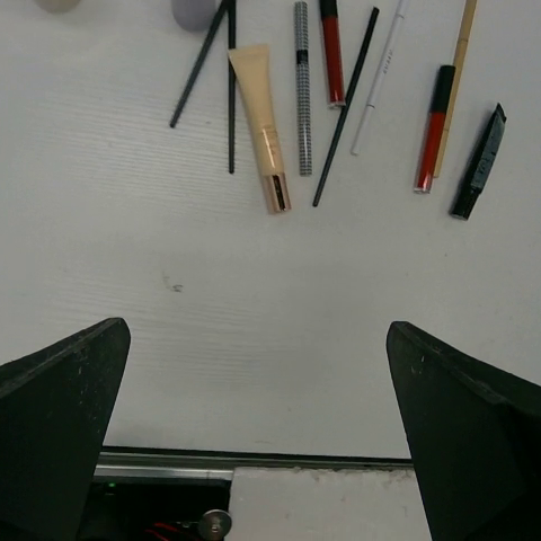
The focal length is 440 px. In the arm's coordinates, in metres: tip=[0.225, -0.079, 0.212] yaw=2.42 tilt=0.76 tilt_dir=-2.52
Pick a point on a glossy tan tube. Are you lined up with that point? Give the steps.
Glossy tan tube: pixel (262, 124)
Where the gripper would land if lowered straight down: (212, 260)
Gap right in the image ≈ 0.037 m
Gap up in the image ≈ 0.103 m
Image right, in the arm's axes = (cos(yaw), sin(yaw)) = (cos(2.42), sin(2.42)) = (-0.751, 0.661)
Image up, in the arm's axes = (-sin(yaw), cos(yaw)) = (-0.661, -0.751)
Move = gap right × image right + gap up × image up = 0.037 × (-0.751, 0.661) + 0.103 × (-0.661, -0.751) = (-0.096, -0.053) m
New position = tip + move = (0.225, -0.079) + (-0.096, -0.053) = (0.129, -0.132) m
Distance to move = √((-0.096)² + (-0.053)²) = 0.110 m
Lined up (within 0.02 m)? 0.110 ≥ 0.02, so no
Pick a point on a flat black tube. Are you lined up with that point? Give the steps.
Flat black tube: pixel (479, 163)
Where the gripper would land if lowered straight down: (212, 260)
Gap right in the image ≈ 0.218 m
Gap up in the image ≈ 0.079 m
Image right, in the arm's axes = (cos(yaw), sin(yaw)) = (cos(2.42), sin(2.42)) = (-0.751, 0.661)
Image up, in the arm's axes = (-sin(yaw), cos(yaw)) = (-0.661, -0.751)
Move = gap right × image right + gap up × image up = 0.218 × (-0.751, 0.661) + 0.079 × (-0.661, -0.751) = (-0.216, 0.085) m
New position = tip + move = (0.225, -0.079) + (-0.216, 0.085) = (0.009, 0.006) m
Distance to move = √((-0.216)² + 0.085²) = 0.232 m
Lined up (within 0.02 m)? 0.232 ≥ 0.02, so no
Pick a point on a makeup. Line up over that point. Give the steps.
Makeup: pixel (306, 89)
Where the gripper would land if lowered straight down: (212, 260)
Gap right in the image ≈ 0.074 m
Gap up in the image ≈ 0.133 m
Image right, in the arm's axes = (cos(yaw), sin(yaw)) = (cos(2.42), sin(2.42)) = (-0.751, 0.661)
Image up, in the arm's axes = (-sin(yaw), cos(yaw)) = (-0.661, -0.751)
Move = gap right × image right + gap up × image up = 0.074 × (-0.751, 0.661) + 0.133 × (-0.661, -0.751) = (-0.143, -0.051) m
New position = tip + move = (0.225, -0.079) + (-0.143, -0.051) = (0.082, -0.130) m
Distance to move = √((-0.143)² + (-0.051)²) = 0.152 m
Lined up before the move (within 0.02 m)? 0.152 ≥ 0.02, so no
